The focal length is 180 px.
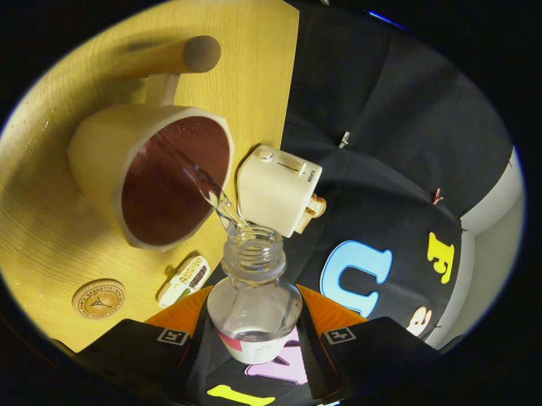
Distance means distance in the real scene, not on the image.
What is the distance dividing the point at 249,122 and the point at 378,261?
0.724 metres

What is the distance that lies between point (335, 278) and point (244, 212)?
42.0 centimetres

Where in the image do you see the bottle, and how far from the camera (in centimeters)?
(255,292), 9.5 centimeters

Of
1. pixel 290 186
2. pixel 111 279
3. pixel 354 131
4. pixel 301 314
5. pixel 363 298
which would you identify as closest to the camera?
pixel 301 314

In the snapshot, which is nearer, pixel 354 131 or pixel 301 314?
pixel 301 314

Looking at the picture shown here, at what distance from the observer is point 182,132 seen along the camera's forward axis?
9.7cm

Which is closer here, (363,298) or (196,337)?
(196,337)

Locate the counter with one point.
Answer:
(39,226)

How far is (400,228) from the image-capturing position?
2.466ft

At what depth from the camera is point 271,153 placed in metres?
0.404

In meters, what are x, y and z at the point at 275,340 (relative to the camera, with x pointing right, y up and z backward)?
(0.005, -0.101, -0.087)

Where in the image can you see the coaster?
(99, 299)

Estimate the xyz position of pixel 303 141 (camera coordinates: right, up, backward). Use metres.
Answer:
(0.200, 0.427, -1.049)

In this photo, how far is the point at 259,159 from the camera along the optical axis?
388 millimetres

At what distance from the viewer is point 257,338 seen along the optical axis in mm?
83

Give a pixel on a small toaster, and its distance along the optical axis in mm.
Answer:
[276,192], 365 mm

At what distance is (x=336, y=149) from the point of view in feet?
3.347

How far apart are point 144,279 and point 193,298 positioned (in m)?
0.190

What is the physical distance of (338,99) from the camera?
2.616ft

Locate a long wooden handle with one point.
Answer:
(169, 57)

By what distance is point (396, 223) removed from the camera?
77.3cm

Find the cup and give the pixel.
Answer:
(158,180)

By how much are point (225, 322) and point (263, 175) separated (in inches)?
12.22
